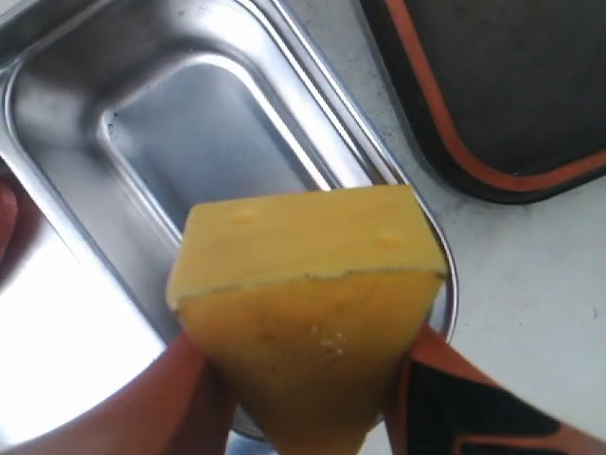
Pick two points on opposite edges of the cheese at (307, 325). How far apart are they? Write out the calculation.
Physical span ≈ 4.2 cm
Opposite edges: (190, 335), (425, 315)
Span in pixels = √((425 - 190)² + (335 - 315)²) = 236 px
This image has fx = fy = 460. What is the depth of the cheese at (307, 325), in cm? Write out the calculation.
Distance from the camera = focal length · physical span / span in pixels = 460 · 4.2 / 236 = 8.2 cm
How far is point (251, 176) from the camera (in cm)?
19.1
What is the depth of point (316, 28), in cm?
19.3
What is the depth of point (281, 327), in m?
0.08
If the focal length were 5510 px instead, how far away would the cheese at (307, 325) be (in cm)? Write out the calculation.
Distance from the camera = focal length · physical span / span in pixels = 5510 · 4.2 / 236 = 98.1 cm
